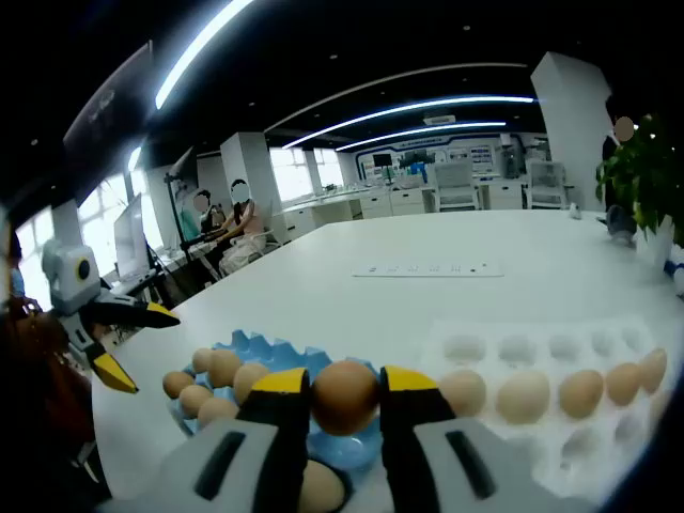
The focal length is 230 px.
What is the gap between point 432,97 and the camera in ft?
11.176

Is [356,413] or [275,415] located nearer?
[275,415]

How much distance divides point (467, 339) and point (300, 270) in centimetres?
45.2

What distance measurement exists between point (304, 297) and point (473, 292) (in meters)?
0.298

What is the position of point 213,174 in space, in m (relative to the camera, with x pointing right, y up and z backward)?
(-3.012, 2.051, -4.207)

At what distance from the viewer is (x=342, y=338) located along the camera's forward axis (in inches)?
11.06

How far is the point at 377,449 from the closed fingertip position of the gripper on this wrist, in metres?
0.071

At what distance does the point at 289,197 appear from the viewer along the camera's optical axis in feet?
18.084

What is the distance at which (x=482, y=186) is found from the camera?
2.049m

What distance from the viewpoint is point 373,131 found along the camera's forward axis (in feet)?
18.744

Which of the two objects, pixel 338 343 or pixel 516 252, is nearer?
pixel 338 343

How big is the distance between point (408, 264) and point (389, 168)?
5.701 metres

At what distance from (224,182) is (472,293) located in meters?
5.490

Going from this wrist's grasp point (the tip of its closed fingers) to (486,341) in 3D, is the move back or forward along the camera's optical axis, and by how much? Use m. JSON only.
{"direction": "forward", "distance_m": 0.041}

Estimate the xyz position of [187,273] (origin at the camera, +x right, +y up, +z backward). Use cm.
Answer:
(-150.6, -8.4, -177.1)

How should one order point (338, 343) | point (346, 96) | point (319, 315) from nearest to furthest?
point (338, 343), point (319, 315), point (346, 96)

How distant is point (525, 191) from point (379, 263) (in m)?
2.418

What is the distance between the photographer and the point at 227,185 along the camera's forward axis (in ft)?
14.756

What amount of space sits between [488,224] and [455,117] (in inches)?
246.91

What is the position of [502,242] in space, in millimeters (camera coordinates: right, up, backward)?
(380, 54, -443)

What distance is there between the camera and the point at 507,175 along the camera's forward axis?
2279mm

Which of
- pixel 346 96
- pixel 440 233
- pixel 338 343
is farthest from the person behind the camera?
pixel 346 96

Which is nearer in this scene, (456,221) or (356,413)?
(356,413)

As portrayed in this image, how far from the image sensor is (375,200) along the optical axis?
261.7 cm

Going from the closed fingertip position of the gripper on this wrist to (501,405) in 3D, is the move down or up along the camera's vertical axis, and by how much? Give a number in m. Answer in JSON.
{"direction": "down", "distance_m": 0.039}

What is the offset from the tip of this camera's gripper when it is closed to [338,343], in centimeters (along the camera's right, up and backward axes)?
(-2.0, -4.5, -14.5)

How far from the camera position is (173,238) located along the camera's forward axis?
3493 mm
